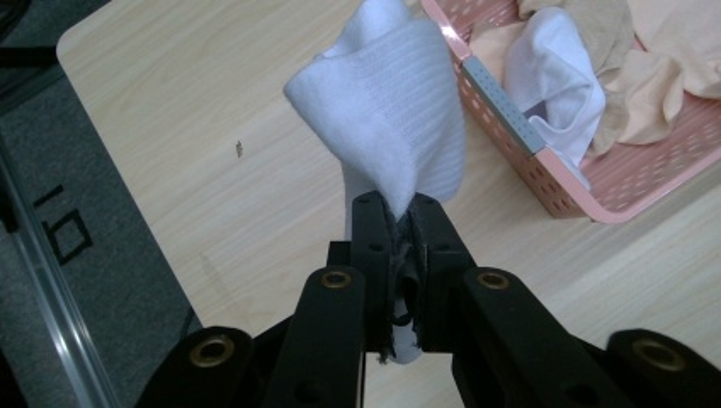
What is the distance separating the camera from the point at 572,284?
305 millimetres

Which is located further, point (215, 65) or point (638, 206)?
point (215, 65)

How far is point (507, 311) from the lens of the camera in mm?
64

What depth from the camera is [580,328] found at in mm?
300

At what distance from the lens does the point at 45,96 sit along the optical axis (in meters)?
1.114

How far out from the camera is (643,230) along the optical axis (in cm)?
30.5

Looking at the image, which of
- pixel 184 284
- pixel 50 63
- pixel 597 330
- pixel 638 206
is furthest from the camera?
pixel 50 63

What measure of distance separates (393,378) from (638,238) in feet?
0.771

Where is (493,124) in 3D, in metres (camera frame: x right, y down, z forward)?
(0.108, -0.065, 0.300)

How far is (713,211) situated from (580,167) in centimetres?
11.1

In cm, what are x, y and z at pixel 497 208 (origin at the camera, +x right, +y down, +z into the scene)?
(11.8, 0.3, 31.9)

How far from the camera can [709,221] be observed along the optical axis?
0.302 metres

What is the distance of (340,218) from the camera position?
1.084 feet

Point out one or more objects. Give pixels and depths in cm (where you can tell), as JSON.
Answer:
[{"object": "white sock", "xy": [386, 109]}, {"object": "basket", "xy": [551, 170], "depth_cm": 23.7}]

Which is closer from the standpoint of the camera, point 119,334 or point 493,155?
point 493,155

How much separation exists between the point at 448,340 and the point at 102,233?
1.210m

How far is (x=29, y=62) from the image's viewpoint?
3.592 feet

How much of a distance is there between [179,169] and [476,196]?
0.277 metres
